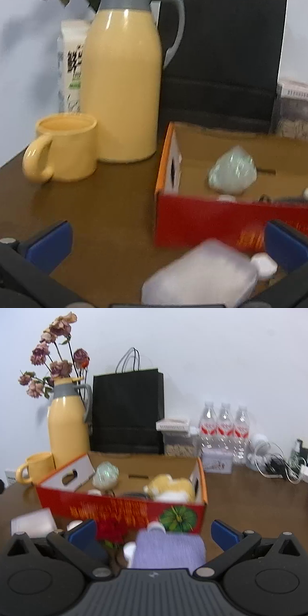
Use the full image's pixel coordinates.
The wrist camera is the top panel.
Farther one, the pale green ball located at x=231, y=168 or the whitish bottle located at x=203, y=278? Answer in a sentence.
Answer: Given the pale green ball located at x=231, y=168 and the whitish bottle located at x=203, y=278, the farther one from the lens is the pale green ball.
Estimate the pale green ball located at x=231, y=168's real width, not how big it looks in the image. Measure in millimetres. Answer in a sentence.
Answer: The width of the pale green ball located at x=231, y=168 is 73 mm.
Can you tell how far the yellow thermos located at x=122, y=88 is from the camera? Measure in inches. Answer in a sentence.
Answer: The camera sees the yellow thermos located at x=122, y=88 at a depth of 18.4 in.
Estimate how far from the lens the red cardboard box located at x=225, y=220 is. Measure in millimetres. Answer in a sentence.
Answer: The red cardboard box located at x=225, y=220 has a depth from the camera of 292 mm.
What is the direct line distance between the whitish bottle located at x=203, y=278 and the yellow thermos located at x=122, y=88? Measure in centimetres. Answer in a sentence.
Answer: The distance separating the whitish bottle located at x=203, y=278 and the yellow thermos located at x=122, y=88 is roughly 32.9 cm.
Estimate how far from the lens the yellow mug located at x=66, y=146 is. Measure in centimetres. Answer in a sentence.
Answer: The estimated depth of the yellow mug located at x=66, y=146 from the camera is 41.3 cm.
